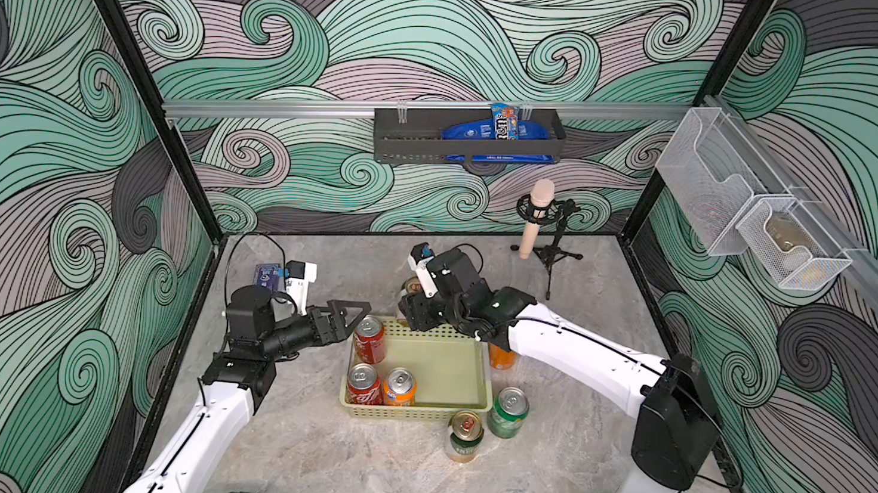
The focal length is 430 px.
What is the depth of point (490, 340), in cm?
59.5
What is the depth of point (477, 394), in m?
0.924
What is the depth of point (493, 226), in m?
1.261
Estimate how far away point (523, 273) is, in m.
1.134
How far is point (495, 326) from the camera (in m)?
0.587
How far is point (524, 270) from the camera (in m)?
1.162
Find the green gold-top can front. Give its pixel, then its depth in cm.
(467, 428), 77.1 cm
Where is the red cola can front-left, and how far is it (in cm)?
(364, 379), 83.0 cm
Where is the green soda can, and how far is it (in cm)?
(508, 418), 79.7 cm
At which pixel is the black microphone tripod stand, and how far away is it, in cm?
(551, 219), 94.9 cm
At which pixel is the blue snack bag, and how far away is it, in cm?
(530, 130), 93.9 cm
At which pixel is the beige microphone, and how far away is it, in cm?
(544, 191), 91.7 cm
